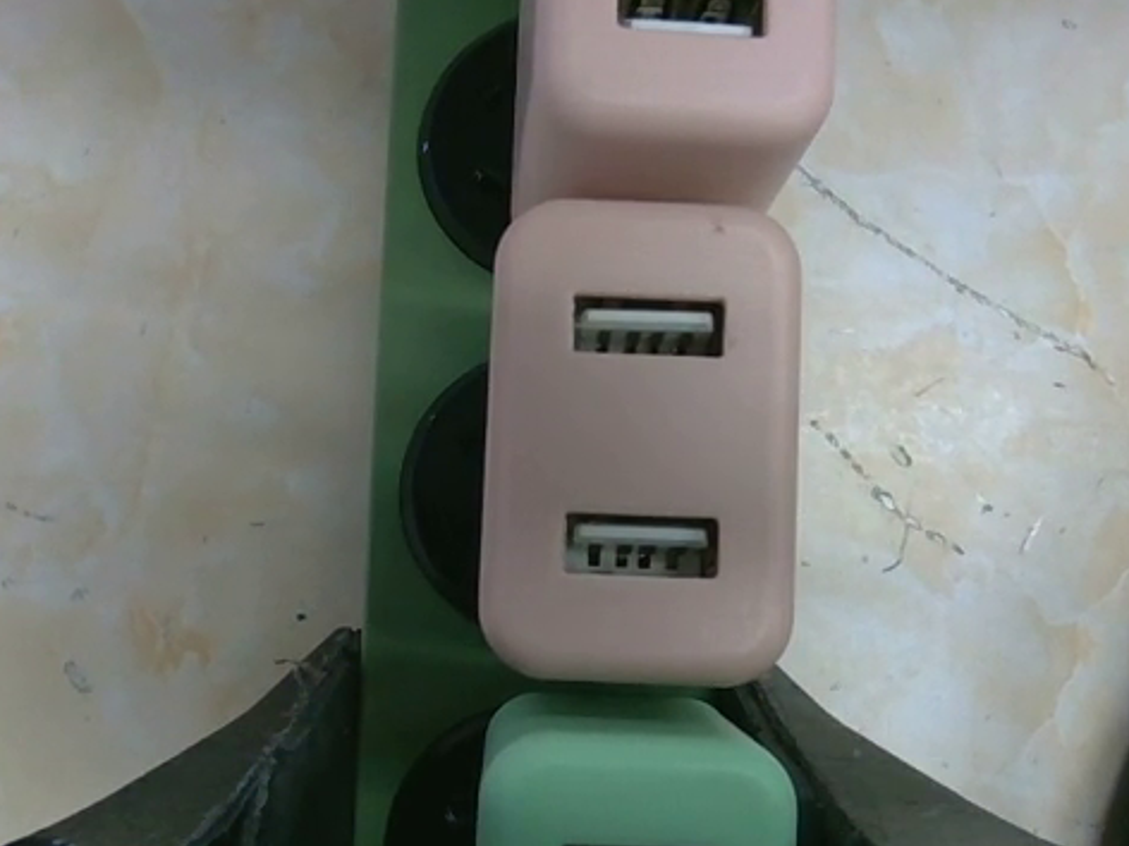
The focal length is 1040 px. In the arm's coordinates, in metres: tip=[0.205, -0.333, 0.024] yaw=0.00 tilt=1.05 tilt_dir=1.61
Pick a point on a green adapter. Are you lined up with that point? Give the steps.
Green adapter: pixel (639, 808)
Going straight down, the gripper lands at: (540, 661)
Offset right in the image ≈ 0.011 m
Offset up in the image ≈ -0.015 m
Image right, in the arm's axes = (cos(yaw), sin(yaw)) = (cos(0.00), sin(0.00)) = (1.000, 0.000)
Image up, in the arm's axes = (-sin(yaw), cos(yaw)) = (0.000, 1.000)
Move = offset right × image right + offset up × image up = 0.011 × (1.000, 0.000) + (-0.015) × (0.000, 1.000) = (0.011, -0.015) m
Goal = tip + move = (0.205, -0.333) + (0.011, -0.015) = (0.216, -0.348) m
Length of the move = √(0.011² + (-0.015)²) = 0.019 m
Lined up (within 0.02 m)? 0.019 < 0.02, so yes
